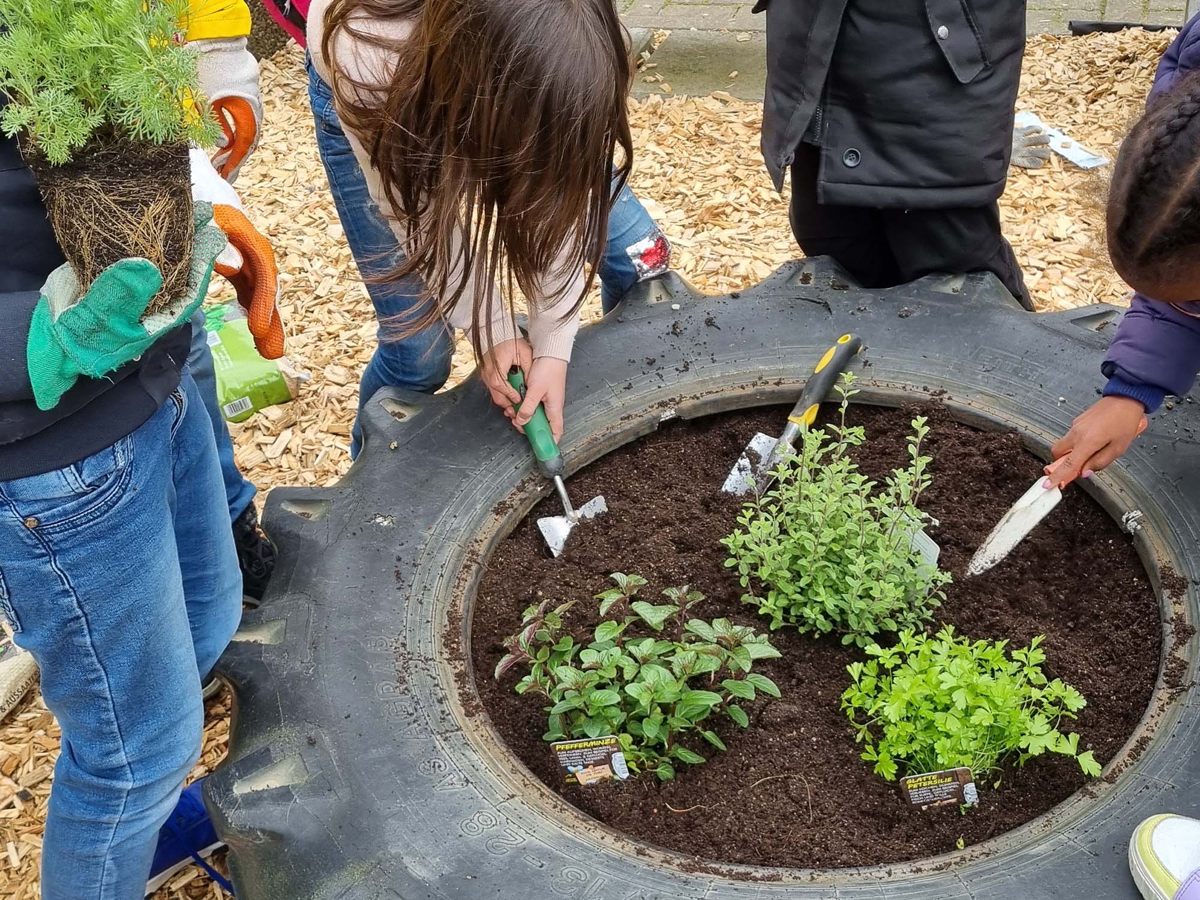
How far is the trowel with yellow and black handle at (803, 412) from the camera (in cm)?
195.6
